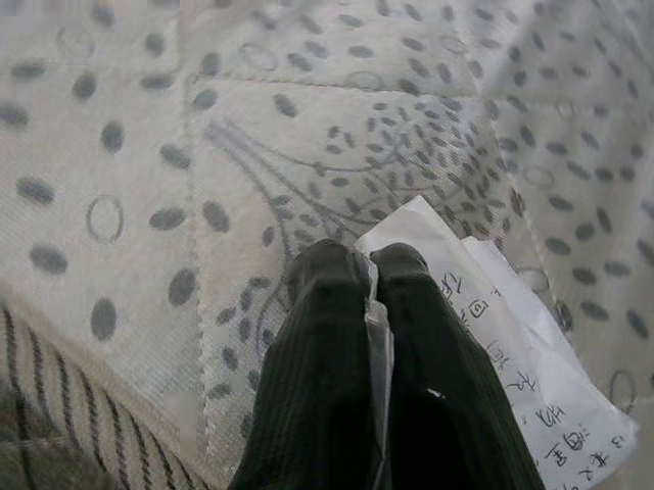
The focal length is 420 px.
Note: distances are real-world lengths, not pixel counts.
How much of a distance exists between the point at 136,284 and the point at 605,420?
0.372ft

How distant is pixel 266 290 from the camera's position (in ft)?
0.309

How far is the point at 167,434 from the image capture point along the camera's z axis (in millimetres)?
78

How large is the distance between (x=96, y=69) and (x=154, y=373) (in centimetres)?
7.8

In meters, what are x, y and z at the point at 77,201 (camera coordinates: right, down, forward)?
(-0.055, -0.009, 0.091)

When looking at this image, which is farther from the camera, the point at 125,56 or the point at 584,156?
the point at 584,156

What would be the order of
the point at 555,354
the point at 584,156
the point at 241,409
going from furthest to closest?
the point at 584,156 → the point at 555,354 → the point at 241,409

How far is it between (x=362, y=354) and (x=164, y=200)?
0.200ft

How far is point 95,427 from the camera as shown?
0.249 feet

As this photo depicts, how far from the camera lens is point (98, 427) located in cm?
7.6

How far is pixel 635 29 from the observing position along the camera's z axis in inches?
7.23

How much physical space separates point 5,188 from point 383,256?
0.086m

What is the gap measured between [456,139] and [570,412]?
8.2 centimetres

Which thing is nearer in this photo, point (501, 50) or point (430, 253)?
point (430, 253)

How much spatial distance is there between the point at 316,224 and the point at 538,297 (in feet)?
0.212

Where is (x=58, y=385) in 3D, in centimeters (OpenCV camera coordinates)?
(-5.0, 2.7, 7.7)

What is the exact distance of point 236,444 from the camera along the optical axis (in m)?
0.080

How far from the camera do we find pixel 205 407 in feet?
0.266

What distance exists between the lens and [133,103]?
0.342 ft

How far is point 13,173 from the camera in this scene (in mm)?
91

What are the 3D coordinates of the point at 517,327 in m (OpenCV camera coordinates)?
(0.051, 0.023, 0.110)

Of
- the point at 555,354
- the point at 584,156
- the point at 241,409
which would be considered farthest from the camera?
the point at 584,156
